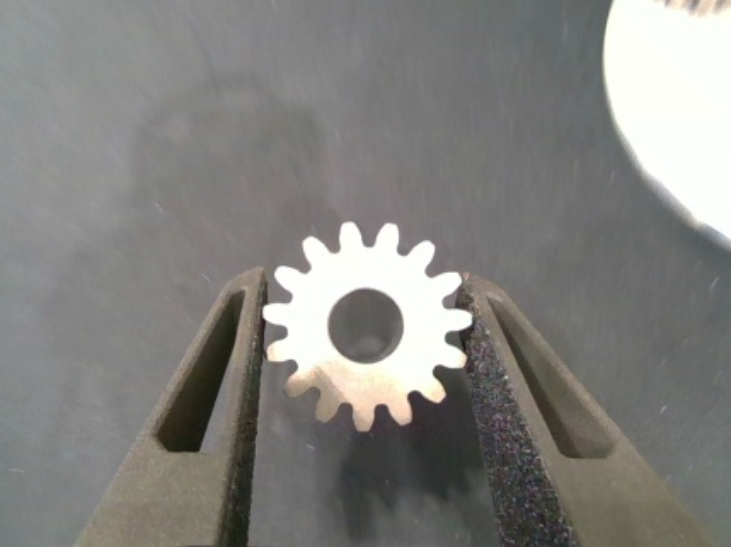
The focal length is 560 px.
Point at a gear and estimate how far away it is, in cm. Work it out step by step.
Location: (367, 266)
Edge pixels: (289, 334), (469, 314)
Size in pixels = √((469 - 289)² + (334 - 314)²) = 181 px
Real size ≈ 3.6 cm
Distance = focal length × real size / size in pixels = 560 × 3.6 / 181 = 11.1 cm
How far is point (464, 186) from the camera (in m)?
0.180
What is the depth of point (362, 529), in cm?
16.6
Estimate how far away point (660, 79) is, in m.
0.173
